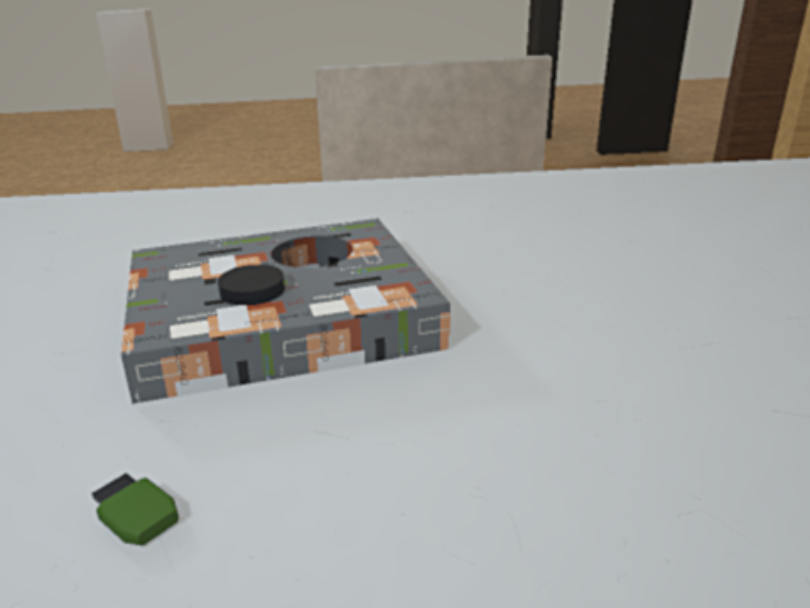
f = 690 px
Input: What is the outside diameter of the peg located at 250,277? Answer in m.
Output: Approximately 0.032 metres
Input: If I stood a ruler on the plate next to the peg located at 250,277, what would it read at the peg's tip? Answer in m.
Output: Approximately 0.008 metres
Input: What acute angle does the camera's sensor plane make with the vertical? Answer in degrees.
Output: Approximately 27°
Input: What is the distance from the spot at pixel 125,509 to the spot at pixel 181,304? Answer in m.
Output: Approximately 0.119 metres
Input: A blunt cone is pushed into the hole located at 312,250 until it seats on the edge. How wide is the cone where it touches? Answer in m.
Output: Approximately 0.046 metres
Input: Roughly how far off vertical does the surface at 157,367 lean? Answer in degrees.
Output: Approximately 0°
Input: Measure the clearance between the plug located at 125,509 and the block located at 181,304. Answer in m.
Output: Approximately 0.054 metres
